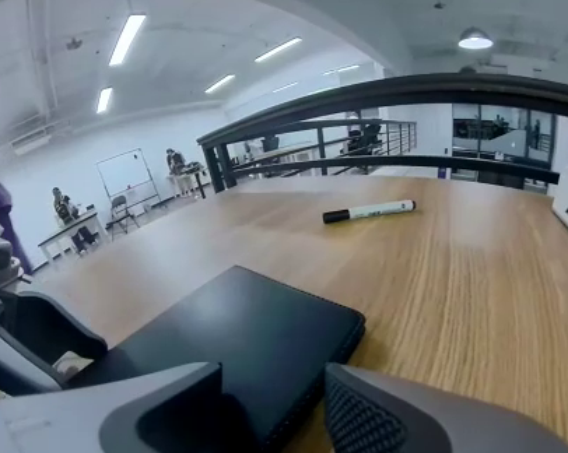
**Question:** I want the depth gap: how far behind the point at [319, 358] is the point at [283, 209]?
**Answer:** around 328 millimetres

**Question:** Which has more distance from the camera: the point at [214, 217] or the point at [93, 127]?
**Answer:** the point at [93, 127]

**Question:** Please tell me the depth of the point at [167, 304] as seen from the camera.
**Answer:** around 203 millimetres

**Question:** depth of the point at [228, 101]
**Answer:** around 6112 millimetres

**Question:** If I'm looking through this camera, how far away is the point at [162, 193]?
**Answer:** around 5496 millimetres

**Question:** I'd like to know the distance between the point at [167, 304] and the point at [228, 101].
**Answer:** around 7285 millimetres

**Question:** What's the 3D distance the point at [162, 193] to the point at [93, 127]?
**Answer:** around 2579 millimetres

